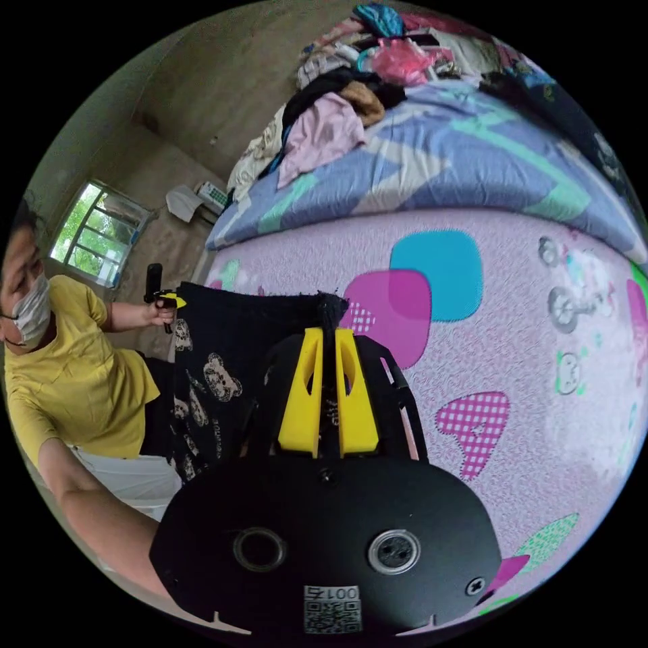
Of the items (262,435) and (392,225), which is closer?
(262,435)

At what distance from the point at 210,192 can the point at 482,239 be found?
3.205 metres

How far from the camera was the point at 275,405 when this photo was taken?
0.071 metres

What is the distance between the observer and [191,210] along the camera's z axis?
1.924 m

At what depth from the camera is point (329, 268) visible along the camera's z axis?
308 millimetres

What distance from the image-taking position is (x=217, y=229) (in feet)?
1.804

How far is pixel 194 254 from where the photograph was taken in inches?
94.44

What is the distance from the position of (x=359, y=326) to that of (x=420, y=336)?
0.269 ft

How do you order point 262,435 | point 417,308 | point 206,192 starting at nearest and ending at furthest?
point 262,435
point 417,308
point 206,192

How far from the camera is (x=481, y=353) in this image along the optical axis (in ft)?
0.547

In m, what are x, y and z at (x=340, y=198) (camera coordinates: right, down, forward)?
(0.026, -0.227, 0.282)

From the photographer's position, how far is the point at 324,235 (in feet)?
1.101

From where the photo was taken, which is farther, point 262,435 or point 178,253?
point 178,253

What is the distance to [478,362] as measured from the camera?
0.167m

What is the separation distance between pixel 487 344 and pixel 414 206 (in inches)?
8.97

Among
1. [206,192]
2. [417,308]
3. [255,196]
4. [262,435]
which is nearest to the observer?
[262,435]

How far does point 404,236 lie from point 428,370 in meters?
0.193

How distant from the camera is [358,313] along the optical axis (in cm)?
26.0

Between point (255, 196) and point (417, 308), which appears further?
point (255, 196)

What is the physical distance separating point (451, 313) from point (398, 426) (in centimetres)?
18.8

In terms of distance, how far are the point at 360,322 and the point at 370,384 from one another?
0.599 feet

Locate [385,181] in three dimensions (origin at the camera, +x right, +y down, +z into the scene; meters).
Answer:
(0.095, -0.234, 0.237)

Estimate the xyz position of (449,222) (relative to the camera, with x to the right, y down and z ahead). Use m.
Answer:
(0.180, -0.156, 0.215)
